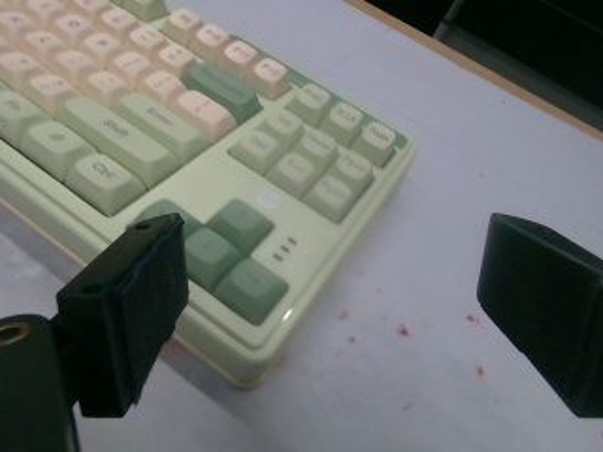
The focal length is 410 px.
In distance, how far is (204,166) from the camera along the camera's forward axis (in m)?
0.17

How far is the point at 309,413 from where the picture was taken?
0.14 meters

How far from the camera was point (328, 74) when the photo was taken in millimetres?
308

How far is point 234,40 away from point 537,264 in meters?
0.21

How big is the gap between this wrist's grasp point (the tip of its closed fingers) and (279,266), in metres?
0.04

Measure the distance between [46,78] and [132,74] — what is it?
0.114ft

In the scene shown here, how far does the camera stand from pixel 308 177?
17.5 cm

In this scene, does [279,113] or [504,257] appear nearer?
[504,257]

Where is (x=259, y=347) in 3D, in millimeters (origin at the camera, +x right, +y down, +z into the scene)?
(-14, 39, 131)

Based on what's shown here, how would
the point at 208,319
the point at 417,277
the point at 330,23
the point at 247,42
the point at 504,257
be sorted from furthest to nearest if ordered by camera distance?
the point at 330,23 → the point at 247,42 → the point at 417,277 → the point at 208,319 → the point at 504,257

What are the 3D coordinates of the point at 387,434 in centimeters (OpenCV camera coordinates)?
(3.1, 7.5, 14.7)

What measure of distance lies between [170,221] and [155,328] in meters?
0.03

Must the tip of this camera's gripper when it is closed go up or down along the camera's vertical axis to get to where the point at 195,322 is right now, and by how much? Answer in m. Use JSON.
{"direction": "down", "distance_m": 0.025}

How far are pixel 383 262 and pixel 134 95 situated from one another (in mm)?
137

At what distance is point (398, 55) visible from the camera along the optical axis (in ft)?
1.22

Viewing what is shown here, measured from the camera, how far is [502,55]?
4.858ft

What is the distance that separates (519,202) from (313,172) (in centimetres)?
17.1

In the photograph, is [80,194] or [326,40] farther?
[326,40]

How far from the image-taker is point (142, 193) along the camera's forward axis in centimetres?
15.3

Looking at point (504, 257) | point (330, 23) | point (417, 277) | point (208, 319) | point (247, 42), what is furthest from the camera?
point (330, 23)

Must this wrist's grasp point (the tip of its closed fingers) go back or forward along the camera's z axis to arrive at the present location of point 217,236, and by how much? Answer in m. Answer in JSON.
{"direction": "forward", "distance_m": 0.031}

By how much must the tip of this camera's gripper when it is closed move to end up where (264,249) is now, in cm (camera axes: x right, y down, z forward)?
(-2.2, 0.2, 4.1)

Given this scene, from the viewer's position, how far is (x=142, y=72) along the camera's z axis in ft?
0.62

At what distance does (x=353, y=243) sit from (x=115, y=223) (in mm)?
91

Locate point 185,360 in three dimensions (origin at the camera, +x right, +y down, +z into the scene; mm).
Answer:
(-40, 47, 142)

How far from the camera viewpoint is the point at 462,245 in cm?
22.8

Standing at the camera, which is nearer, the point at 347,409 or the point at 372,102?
the point at 347,409
